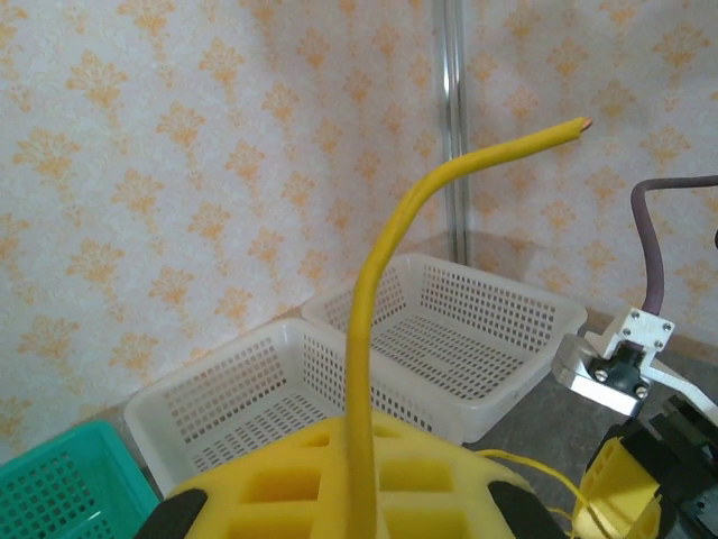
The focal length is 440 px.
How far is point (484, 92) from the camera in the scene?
2.525ft

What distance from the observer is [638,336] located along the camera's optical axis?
0.225 meters

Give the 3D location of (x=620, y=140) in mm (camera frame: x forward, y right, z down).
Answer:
(641, 392, -190)

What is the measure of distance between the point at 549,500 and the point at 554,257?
0.452 meters

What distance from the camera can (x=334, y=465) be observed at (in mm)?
69

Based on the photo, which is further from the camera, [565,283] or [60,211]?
[565,283]

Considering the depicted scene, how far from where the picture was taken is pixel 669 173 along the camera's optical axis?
2.011 feet

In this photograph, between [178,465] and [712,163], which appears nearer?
[178,465]

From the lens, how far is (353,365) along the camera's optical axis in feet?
0.231

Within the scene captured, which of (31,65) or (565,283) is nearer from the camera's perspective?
(31,65)

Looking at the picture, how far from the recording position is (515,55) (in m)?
0.704

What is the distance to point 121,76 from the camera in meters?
0.469

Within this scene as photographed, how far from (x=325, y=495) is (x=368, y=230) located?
28.34 inches

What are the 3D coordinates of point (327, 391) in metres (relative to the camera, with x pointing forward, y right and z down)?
(0.625, -0.038, 0.171)

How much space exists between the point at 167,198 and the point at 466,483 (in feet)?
1.775

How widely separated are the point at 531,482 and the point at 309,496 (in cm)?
50.6

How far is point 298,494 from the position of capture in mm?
71
